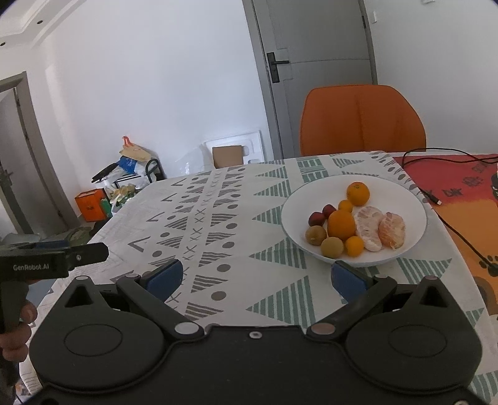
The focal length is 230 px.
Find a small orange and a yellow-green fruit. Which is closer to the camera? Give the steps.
Small orange: pixel (357, 193), depth ≈ 33.3 cm
Yellow-green fruit: pixel (332, 246), depth ≈ 26.0 cm
Comparison: 26.0 < 33.3
Closer: yellow-green fruit
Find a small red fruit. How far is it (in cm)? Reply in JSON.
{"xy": [317, 218], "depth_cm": 31.4}
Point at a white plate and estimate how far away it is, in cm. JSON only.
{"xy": [388, 196], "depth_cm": 32.1}
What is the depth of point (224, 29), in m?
1.315
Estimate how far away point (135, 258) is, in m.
0.349
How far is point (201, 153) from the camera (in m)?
1.683
